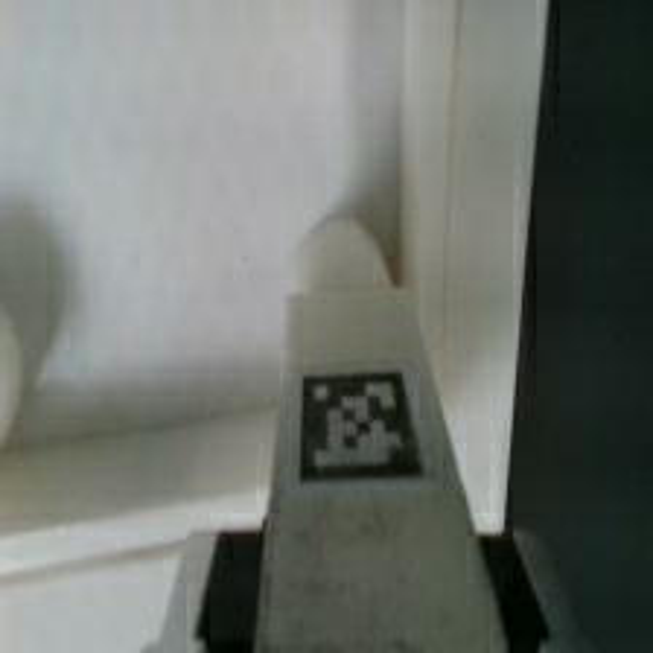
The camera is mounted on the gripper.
Input: Depth to the spot at pixel 403,266, please.
(A) 8.0 centimetres
(B) 14.0 centimetres
Output: B
Input: Find the depth of the spot at pixel 80,348.
(A) 7.2 centimetres
(B) 14.4 centimetres
Output: B
Input: When you look at this picture and think about how far things are from the camera, which would you say is nearer, the spot at pixel 634,155 or the spot at pixel 526,74?
(A) the spot at pixel 634,155
(B) the spot at pixel 526,74
Output: B
